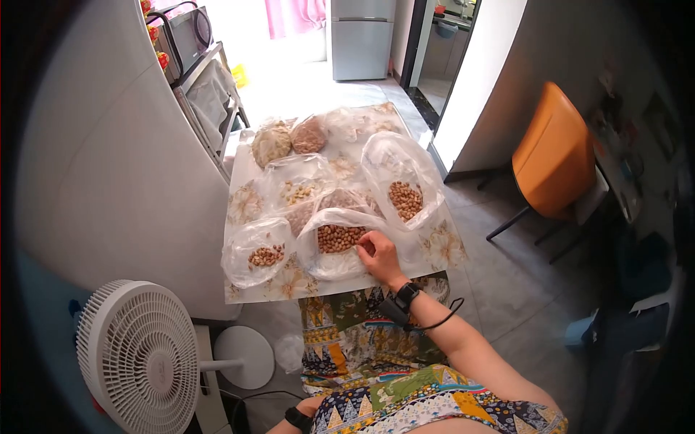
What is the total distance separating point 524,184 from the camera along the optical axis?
0.801 metres

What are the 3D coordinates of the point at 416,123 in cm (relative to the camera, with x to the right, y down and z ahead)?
(48.9, -71.8, 158.2)

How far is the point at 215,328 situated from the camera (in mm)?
779

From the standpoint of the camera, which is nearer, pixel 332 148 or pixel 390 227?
pixel 390 227

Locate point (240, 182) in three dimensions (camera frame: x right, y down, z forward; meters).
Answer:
(-0.339, -0.100, 0.600)

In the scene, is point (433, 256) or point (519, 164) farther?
point (519, 164)

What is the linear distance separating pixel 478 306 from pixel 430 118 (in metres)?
1.425

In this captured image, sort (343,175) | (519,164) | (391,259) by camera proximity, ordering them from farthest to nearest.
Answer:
(519,164)
(343,175)
(391,259)

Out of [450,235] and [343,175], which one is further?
[343,175]

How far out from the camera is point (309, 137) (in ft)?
2.086

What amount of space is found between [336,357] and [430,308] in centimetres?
26.2

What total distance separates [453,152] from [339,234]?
0.943m

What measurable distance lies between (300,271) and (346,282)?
108 mm

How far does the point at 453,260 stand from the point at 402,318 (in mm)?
206

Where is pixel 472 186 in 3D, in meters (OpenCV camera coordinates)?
(0.769, -0.190, 1.286)

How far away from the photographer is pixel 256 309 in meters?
0.919

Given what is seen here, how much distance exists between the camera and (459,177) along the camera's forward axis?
1229 millimetres

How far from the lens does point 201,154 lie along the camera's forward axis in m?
0.520

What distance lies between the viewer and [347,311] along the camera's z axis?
534 millimetres

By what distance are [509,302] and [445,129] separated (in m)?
1.063

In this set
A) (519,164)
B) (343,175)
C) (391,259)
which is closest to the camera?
(391,259)

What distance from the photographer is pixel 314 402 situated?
0.309 meters

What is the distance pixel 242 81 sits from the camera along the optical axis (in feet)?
5.792
